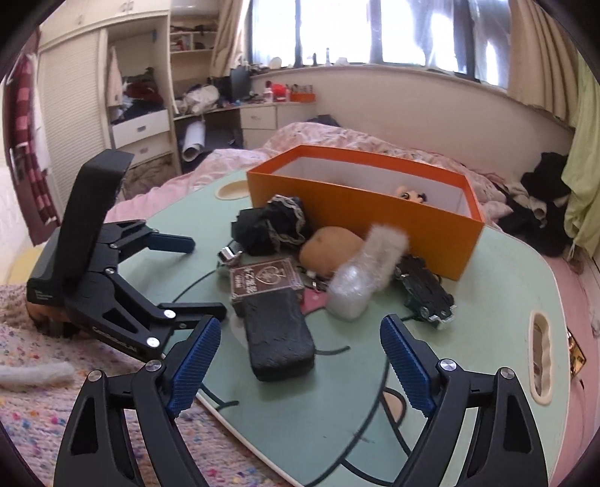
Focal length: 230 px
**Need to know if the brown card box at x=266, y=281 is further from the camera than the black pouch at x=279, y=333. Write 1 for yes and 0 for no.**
1

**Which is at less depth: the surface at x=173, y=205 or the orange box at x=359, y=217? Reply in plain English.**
Comparing the surface at x=173, y=205 with the orange box at x=359, y=217, the nearer to the camera is the orange box at x=359, y=217.

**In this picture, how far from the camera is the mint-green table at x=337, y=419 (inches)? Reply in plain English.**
The distance from the camera to the mint-green table at x=337, y=419 is 4 inches.

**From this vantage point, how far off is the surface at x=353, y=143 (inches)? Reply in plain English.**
Measured from the camera, the surface at x=353, y=143 is 35 inches away.

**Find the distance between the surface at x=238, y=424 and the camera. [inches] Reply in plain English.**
The picture puts the surface at x=238, y=424 at a depth of 4 inches.

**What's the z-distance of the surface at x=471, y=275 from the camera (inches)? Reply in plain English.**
From where the picture was taken, the surface at x=471, y=275 is about 8 inches away.

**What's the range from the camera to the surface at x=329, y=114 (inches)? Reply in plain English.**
The picture puts the surface at x=329, y=114 at a depth of 58 inches.

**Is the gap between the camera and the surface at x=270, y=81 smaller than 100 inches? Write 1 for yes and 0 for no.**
1

